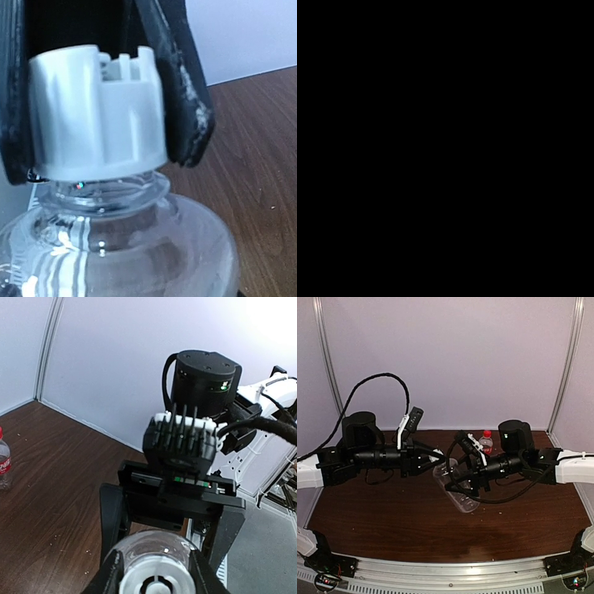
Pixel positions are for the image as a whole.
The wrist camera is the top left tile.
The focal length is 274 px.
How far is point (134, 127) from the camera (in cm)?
5.3
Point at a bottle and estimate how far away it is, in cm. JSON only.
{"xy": [109, 279], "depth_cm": 5.3}
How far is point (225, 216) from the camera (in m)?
0.363
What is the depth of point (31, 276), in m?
0.057
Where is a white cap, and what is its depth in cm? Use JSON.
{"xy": [96, 113], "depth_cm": 5.0}
